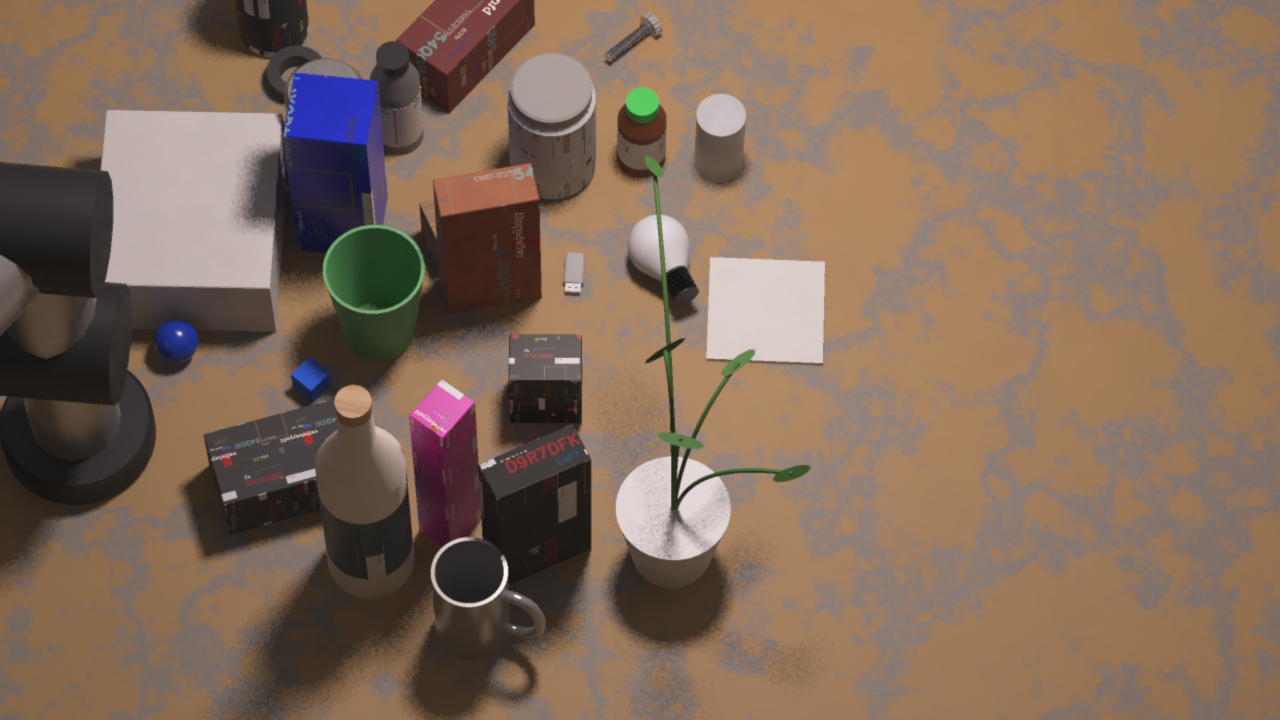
What distance separates the point at (1081, 392) from the camera, in centimetres? Roughly is fine.
Depth: 360 cm.
Estimate the camera's range to the bottle at (364, 501). Report lengths in centimetres. Roughly is fine.
333 cm from the camera.
In this picture, how far from the camera is the ball at (176, 341), in centimetres? Roughly is fine.
Somewhere near 357 cm.
depth from camera for the point at (148, 468)
Report lengths in centimetres. Roughly is fine.
About 355 cm.
How far into the scene is the box at (545, 378), counting from the camera, in centimetres? Roughly is fine.
I'd estimate 351 cm.
